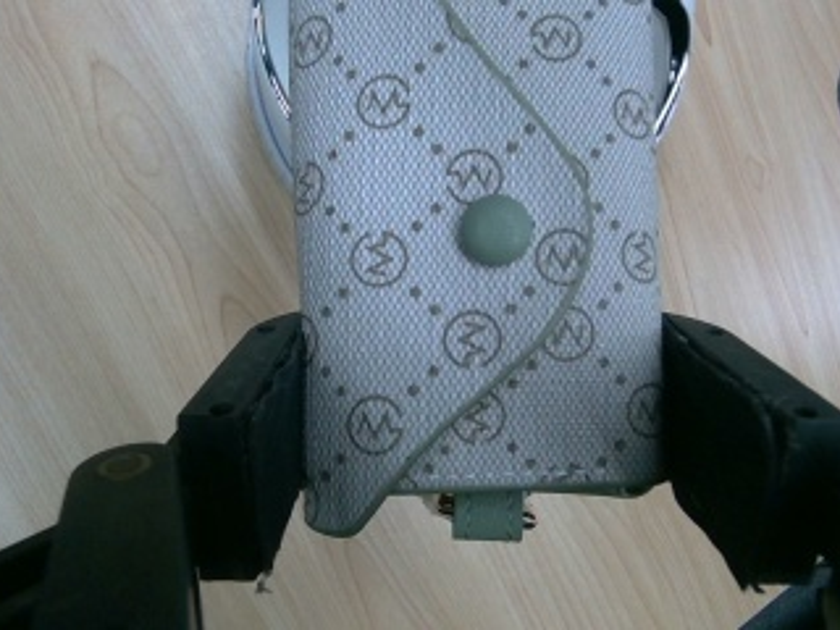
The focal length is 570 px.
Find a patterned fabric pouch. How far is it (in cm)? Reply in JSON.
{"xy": [476, 248], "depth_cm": 7.6}
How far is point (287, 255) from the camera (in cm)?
23.4
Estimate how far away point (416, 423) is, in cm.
7.6
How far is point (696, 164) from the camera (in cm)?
29.9
